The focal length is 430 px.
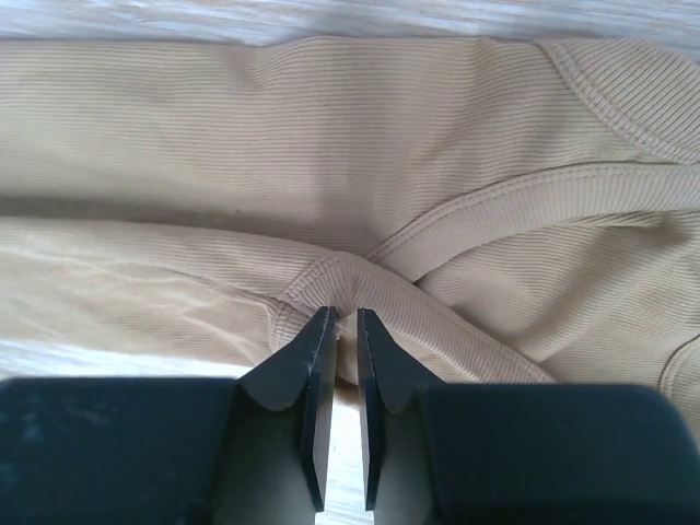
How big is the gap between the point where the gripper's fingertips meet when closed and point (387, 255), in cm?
3.6

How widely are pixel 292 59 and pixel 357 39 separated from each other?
0.078ft

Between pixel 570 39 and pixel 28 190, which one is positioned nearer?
pixel 570 39

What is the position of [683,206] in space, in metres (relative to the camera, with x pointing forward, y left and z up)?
(0.137, -0.107, 0.018)

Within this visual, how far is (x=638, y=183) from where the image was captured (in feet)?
0.445

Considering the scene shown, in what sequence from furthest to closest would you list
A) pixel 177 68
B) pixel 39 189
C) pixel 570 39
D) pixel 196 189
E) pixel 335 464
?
1. pixel 335 464
2. pixel 39 189
3. pixel 196 189
4. pixel 177 68
5. pixel 570 39

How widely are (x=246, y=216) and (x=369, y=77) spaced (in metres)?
0.078

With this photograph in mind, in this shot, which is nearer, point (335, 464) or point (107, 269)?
point (107, 269)

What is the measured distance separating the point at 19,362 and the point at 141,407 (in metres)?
0.299

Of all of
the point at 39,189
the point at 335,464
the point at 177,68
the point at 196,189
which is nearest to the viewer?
the point at 177,68

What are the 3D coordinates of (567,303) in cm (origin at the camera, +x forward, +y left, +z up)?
(18.0, -9.1, -1.8)

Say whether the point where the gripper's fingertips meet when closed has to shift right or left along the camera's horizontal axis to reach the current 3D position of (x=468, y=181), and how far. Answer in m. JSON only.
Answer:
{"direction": "right", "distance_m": 0.044}

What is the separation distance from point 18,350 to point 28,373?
0.060 ft

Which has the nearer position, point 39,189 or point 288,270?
point 288,270

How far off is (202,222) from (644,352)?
210 mm

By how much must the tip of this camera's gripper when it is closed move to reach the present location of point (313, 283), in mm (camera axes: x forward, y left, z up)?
(30, 13, 9)

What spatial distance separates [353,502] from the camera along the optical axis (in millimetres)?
280

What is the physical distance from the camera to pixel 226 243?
0.184 meters

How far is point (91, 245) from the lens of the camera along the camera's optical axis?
0.660 ft

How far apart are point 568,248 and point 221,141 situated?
0.477 feet

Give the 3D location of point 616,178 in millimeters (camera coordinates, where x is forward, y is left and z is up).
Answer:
(136, -85, 27)

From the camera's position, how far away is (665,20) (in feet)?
0.444

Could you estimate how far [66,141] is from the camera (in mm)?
184

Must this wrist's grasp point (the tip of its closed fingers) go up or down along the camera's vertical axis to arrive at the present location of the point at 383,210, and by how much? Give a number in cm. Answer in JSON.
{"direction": "up", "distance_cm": 3.8}

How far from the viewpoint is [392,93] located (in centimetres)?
14.8

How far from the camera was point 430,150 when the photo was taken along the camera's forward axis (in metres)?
0.151

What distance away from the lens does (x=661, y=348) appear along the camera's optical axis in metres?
0.191
